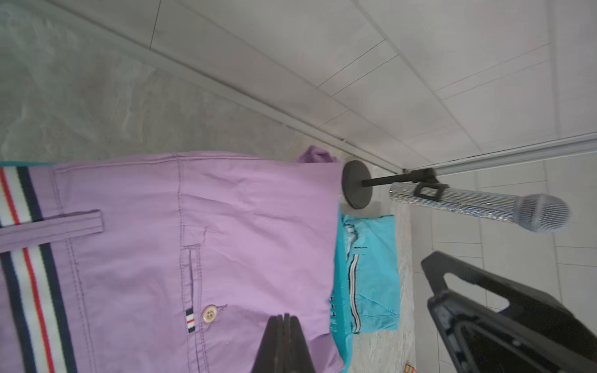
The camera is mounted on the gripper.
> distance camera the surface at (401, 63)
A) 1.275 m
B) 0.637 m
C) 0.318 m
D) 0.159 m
C
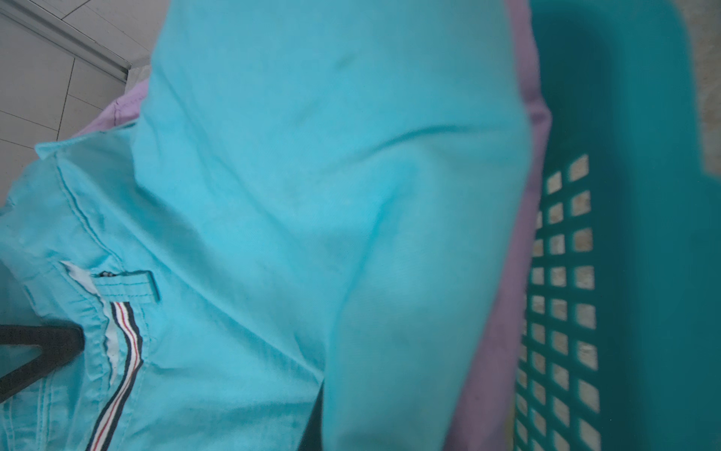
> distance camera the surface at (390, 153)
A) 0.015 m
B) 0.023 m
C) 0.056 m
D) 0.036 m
C
